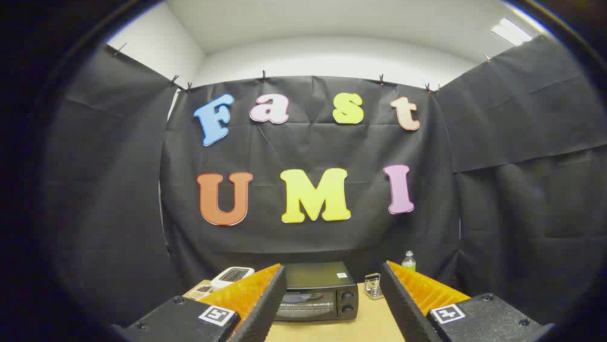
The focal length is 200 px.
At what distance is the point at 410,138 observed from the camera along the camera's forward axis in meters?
1.111

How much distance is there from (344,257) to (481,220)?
0.824 metres

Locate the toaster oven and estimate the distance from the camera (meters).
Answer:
[317, 292], 0.449 meters

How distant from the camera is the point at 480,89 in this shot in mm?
769

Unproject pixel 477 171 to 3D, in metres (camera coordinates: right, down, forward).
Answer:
(0.990, -0.035, 0.823)

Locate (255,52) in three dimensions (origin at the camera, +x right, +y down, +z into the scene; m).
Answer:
(-0.476, -1.219, 1.435)

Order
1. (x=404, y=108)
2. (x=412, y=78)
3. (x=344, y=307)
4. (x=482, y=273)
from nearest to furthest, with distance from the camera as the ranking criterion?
(x=344, y=307) → (x=482, y=273) → (x=404, y=108) → (x=412, y=78)

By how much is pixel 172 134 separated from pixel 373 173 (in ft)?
4.226

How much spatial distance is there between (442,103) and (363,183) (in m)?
0.986

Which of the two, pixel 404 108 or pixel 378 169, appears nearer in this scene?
pixel 378 169

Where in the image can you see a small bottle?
(408, 261)

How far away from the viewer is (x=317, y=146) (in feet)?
3.647

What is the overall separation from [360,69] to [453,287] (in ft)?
6.384

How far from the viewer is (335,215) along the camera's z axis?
967mm

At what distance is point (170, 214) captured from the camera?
0.920 meters

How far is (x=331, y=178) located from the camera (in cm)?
105.4

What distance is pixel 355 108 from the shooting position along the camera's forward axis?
1.191m

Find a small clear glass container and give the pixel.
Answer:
(373, 287)

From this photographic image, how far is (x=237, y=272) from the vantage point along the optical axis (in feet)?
2.137
